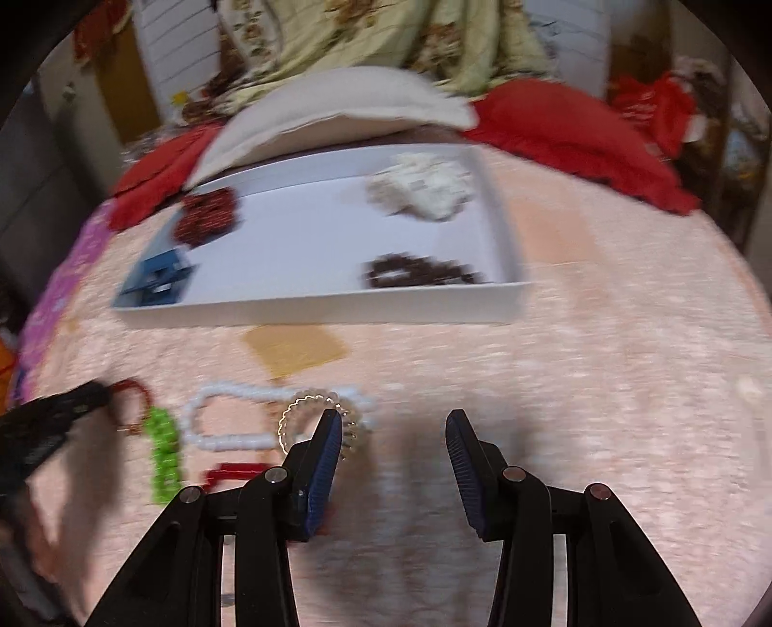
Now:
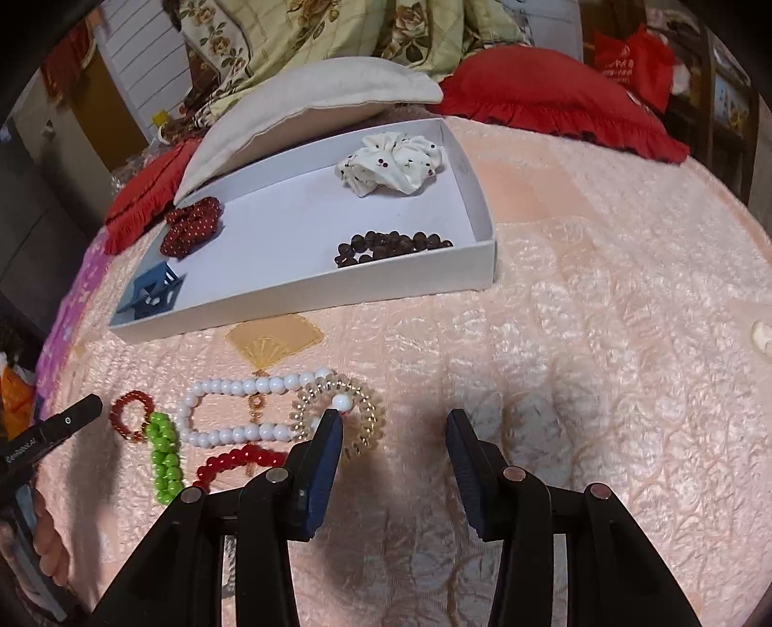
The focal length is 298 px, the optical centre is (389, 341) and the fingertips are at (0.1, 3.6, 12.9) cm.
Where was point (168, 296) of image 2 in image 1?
[178, 285]
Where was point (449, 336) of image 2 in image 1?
[473, 366]
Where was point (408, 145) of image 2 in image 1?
[441, 170]
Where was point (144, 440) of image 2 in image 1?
[140, 433]
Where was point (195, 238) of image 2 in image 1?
[211, 229]
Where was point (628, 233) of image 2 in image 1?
[637, 283]
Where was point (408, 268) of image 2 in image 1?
[441, 298]
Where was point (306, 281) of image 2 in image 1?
[337, 296]
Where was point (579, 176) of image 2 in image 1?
[597, 222]
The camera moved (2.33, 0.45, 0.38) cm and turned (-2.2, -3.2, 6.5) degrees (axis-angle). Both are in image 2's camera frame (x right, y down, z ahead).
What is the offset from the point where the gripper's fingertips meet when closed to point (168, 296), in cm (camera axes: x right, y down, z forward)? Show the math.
Match in image 1: (178, 285)
Lens distortion: too large to triangulate
Depth by eye ≈ 21.9 cm
Right of the camera ≈ -20.6 cm
Down from the camera ≈ -4.2 cm
Offset = (right, down, depth) - fingertips = (-20.6, -4.2, 21.9) - (0.1, 3.6, 12.9) = (-20.7, -7.8, 9.0) cm
Is that point where the fingertips would close? no
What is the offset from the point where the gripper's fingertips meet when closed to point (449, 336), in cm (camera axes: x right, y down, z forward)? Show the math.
Match in image 1: (473, 366)
Lens distortion: small
Corrected for the turn = (473, 366) rotated by (2.2, 3.2, -6.5) degrees = (493, 344)
Parallax in x = 493 - 449 = 44 px
Pixels from centre = 493 - 389 = 104 px
Depth = (focal length * move right - pixels from centre * move ahead) / parallax = (298 * 2.33 - 104 * 0.38) / 44 = (694.34 - 39.52) / 44 = 654.82 / 44 = 14.9 cm
Right of the camera = (x - centre x) * depth / focal length = (449 - 389) * 14.9 / 298 = 3.0 cm
Down from the camera = (y - centre y) * depth / focal length = (336 - 341) * 14.9 / 298 = -0.2 cm
Offset = (right, down, depth) - fingertips = (3.0, -0.2, 14.9) - (0.1, 3.6, 12.9) = (2.9, -3.8, 2.0) cm
Is that point where the fingertips would close? no
